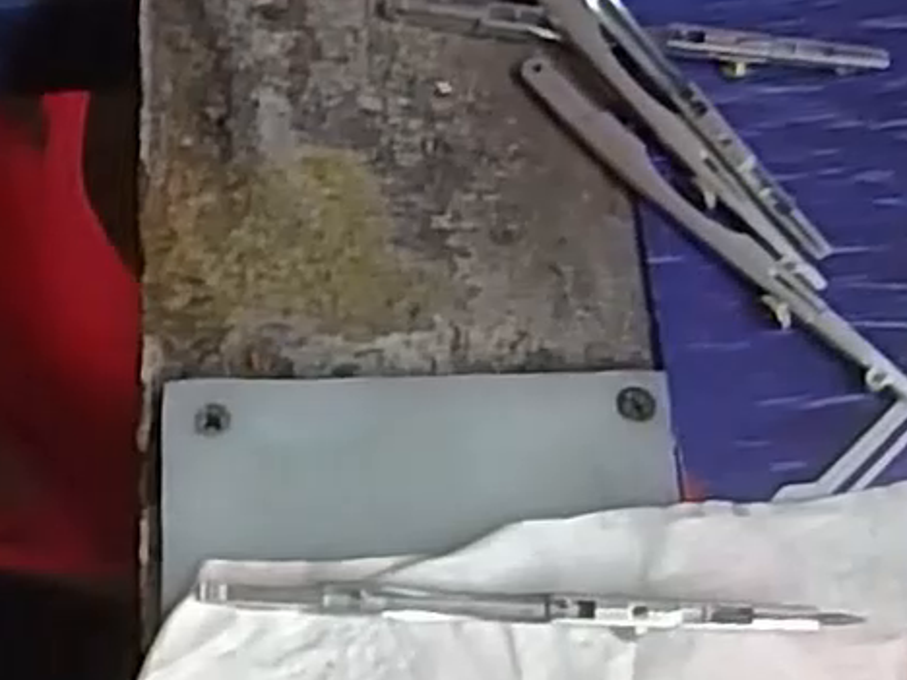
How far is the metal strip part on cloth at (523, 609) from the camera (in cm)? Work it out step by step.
Endpoints: (191, 592), (851, 626)
Actual span ≈ 11.3 cm
Span in the image = √((851 - 191)² + (626 - 592)²) = 661 px
Focal length ≈ 1320 px
Depth = focal length · actual span / span in the image = 1320 · 11.3 / 661 = 22.6 cm
